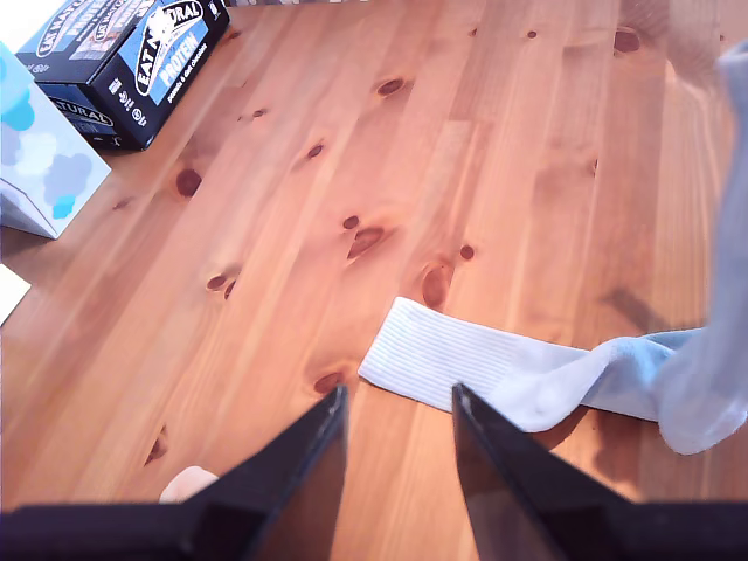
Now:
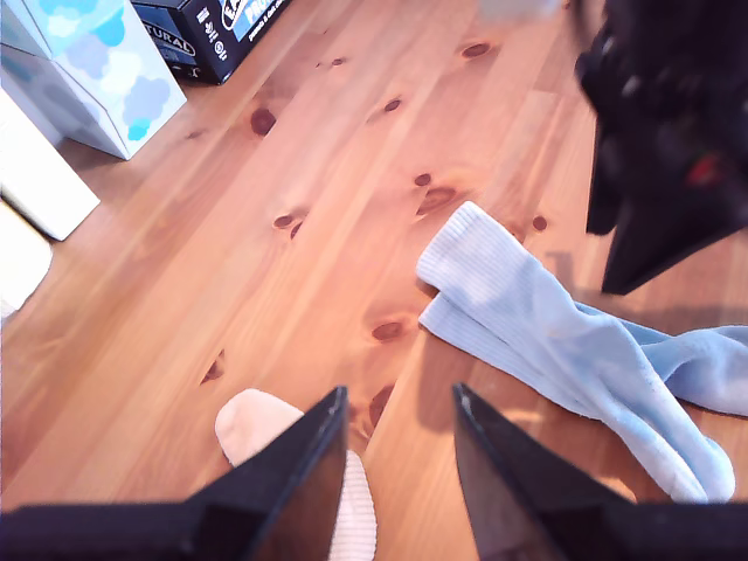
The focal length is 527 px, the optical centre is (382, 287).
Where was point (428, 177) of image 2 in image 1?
[356, 219]
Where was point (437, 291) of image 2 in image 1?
[375, 335]
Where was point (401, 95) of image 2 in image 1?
[323, 139]
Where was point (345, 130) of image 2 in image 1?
[271, 181]
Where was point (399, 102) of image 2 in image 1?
[321, 147]
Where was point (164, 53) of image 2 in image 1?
[82, 126]
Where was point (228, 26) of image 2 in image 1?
[143, 92]
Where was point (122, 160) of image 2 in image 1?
[50, 240]
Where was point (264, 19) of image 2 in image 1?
[182, 79]
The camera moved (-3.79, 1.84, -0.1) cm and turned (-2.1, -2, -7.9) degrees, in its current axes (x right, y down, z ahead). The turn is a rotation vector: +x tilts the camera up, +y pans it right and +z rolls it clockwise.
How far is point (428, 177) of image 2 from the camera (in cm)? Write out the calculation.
Same point in image 1: (356, 219)
Lens distortion: small
Without the rotation = (356, 219) rotated by (2.1, 2, 7.9) degrees = (385, 198)
Disparity in x = 385 - 428 = -43 px
Pixels from centre = 385 - 382 = 3 px
Depth = (focal length * move right - pixels from centre * move ahead) / disparity = (527 * (-3.79) - 3 * (-0.1)) / (-43) = (-1997.33 - (-0.3)) / (-43) = -1997.03 / (-43) = 46.4 cm
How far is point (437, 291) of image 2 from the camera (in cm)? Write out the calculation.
Same point in image 1: (375, 335)
Lens distortion: small
Without the rotation = (375, 335) rotated by (2.1, 2, 7.9) degrees = (388, 315)
Disparity in x = 388 - 437 = -49 px
Pixels from centre = 388 - 382 = 6 px
Depth = (focal length * move right - pixels from centre * move ahead) / disparity = (527 * (-3.79) - 6 * (-0.1)) / (-49) = (-1997.33 - (-0.6)) / (-49) = -1996.73 / (-49) = 40.7 cm
